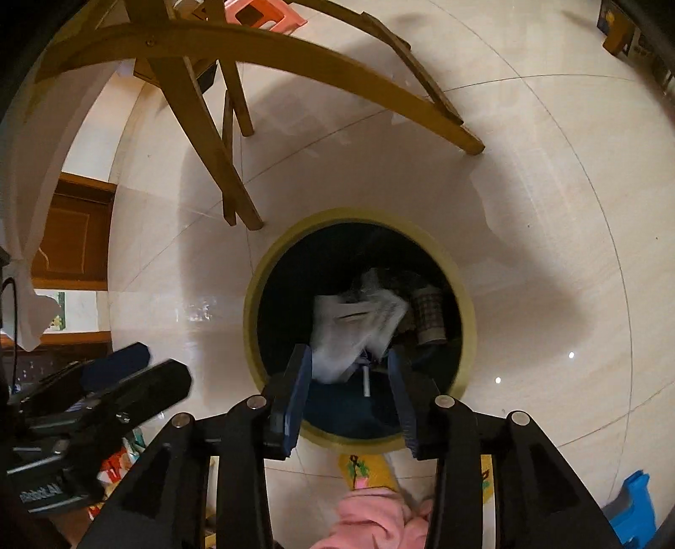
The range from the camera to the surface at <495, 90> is 0.384m.
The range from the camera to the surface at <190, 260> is 0.752m.
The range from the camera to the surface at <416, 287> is 0.401m.
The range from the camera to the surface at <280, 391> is 0.087m.
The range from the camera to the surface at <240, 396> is 0.653m.
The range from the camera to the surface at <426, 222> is 0.459m.
